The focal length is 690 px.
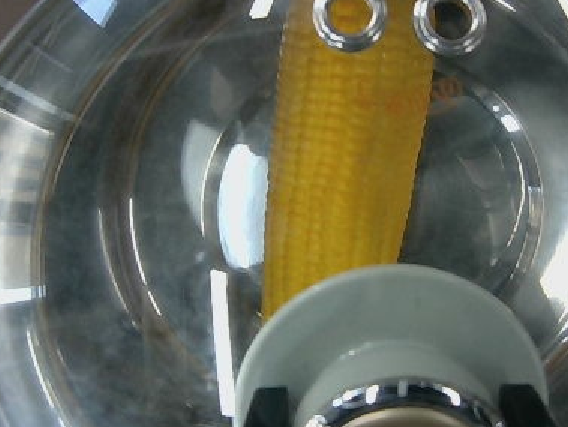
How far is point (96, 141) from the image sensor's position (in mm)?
208

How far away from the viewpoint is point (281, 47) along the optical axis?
222mm

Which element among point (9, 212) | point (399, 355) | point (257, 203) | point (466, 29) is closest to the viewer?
point (399, 355)

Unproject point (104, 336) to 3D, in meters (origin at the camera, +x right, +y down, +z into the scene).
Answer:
(-0.058, 0.040, 0.236)

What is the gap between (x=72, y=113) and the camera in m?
0.19

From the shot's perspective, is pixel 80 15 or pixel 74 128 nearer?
pixel 80 15

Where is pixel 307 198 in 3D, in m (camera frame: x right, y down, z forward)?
(0.008, -0.005, 0.223)

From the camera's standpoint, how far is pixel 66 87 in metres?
0.18

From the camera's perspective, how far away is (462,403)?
0.423ft

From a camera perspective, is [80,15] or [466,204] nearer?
[80,15]

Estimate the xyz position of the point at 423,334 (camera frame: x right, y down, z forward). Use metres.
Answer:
(0.029, 0.026, 0.146)

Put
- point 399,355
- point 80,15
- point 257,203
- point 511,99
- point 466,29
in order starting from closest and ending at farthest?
point 399,355, point 80,15, point 466,29, point 511,99, point 257,203

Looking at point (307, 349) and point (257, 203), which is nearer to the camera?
point (307, 349)

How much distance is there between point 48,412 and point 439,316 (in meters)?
0.13

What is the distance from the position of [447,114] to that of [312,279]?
0.290ft

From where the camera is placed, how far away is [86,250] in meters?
0.23

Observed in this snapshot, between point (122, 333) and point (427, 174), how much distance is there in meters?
0.13

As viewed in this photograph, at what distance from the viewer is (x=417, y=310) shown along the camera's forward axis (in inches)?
5.76

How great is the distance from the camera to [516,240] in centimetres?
27.5

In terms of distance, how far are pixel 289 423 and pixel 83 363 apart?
0.10m

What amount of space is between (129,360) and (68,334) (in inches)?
1.22

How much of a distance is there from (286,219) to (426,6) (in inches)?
3.21

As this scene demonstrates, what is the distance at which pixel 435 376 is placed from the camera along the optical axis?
5.25 inches
